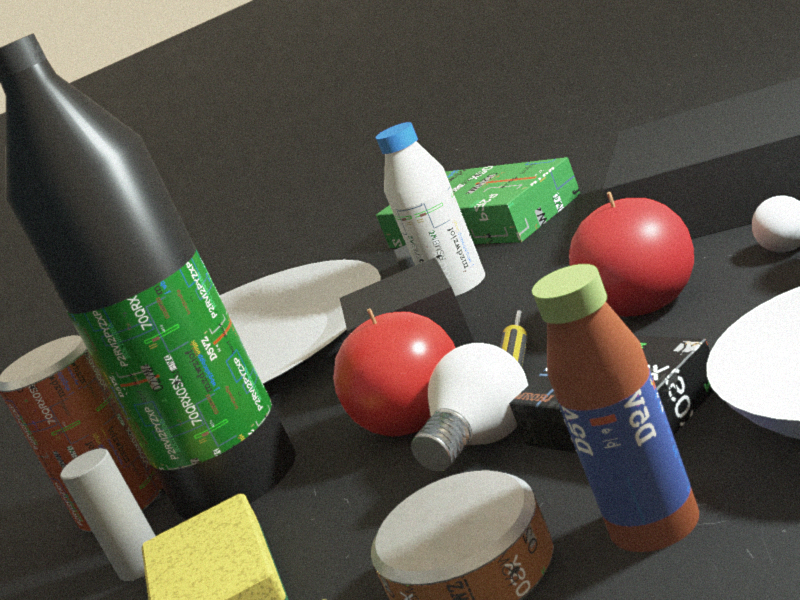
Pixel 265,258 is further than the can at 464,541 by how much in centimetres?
69.3

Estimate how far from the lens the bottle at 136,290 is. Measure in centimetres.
66.6

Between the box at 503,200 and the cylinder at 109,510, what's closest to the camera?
cylinder

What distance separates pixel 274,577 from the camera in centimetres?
58.6

